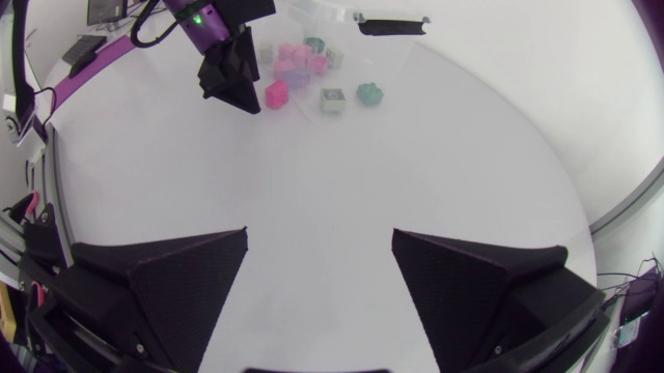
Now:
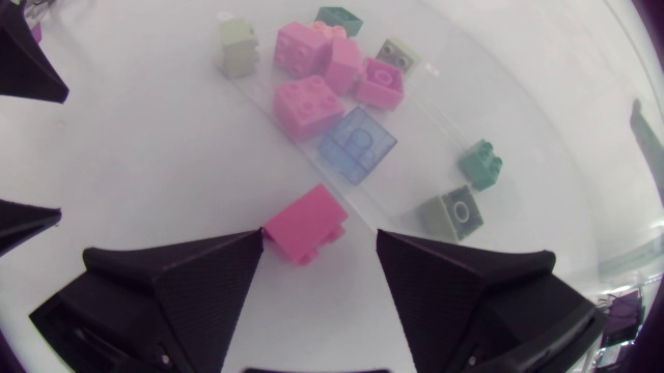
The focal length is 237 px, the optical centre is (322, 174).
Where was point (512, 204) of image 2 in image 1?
[409, 115]
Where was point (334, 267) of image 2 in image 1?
[291, 111]
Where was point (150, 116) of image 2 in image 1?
hidden
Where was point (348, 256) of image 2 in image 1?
[297, 109]
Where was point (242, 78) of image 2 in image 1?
[269, 65]
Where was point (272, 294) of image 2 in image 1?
[267, 115]
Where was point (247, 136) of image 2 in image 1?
[269, 80]
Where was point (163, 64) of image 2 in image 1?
hidden
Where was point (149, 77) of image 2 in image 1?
hidden
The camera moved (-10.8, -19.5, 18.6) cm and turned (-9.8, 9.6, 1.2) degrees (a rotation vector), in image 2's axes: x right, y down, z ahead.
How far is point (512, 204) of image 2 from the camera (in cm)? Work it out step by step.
Same point in image 1: (409, 115)
Lens distortion: too large to triangulate
Depth by eye: about 17.9 cm
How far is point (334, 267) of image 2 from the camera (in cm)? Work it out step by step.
Same point in image 1: (291, 111)
Lens distortion: small
Without the rotation = (291, 111) rotated by (9.8, -9.6, -1.2) degrees = (244, 63)
Shift in y = 63 - 267 = -204 px
Pixels from centre = 63 - 174 = -111 px
Depth = (focal length * move down - pixels from centre * move ahead) / shift = (237 * (-19.5) - (-111) * 18.6) / (-204) = (-4621.5 - (-2064.6)) / (-204) = -2556.9 / (-204) = 12.5 cm
